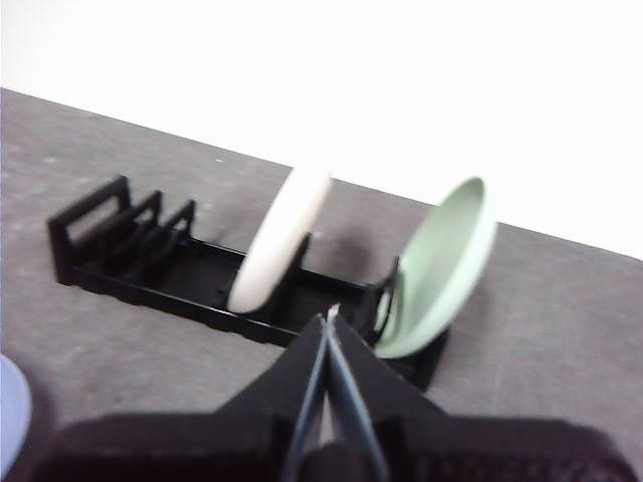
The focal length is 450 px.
Estimate the camera's range to point [324, 452]. 8.8cm.
Estimate the camera's range to point [350, 279]. 58.1cm.
Estimate the camera's range to point [396, 191]. 80.4cm.
Estimate the camera's range to point [144, 301]. 47.3cm.
Estimate the camera's range to point [142, 355]. 42.4cm.
Estimate the camera's range to point [238, 148]. 82.7cm.
